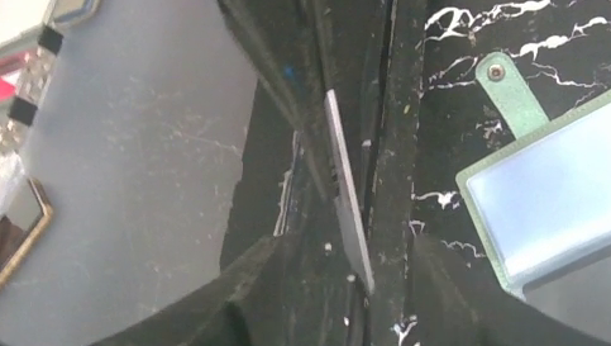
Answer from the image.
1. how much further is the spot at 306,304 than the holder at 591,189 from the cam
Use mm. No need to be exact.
approximately 94 mm
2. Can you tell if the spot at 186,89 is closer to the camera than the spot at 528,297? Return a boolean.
false
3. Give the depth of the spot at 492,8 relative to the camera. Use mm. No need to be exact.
approximately 363 mm
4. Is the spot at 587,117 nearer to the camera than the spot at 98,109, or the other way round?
the spot at 587,117
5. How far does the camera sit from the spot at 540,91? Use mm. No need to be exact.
approximately 318 mm
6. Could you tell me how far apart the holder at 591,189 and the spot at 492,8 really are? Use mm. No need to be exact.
approximately 155 mm
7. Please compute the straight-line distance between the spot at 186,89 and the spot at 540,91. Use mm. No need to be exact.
approximately 341 mm
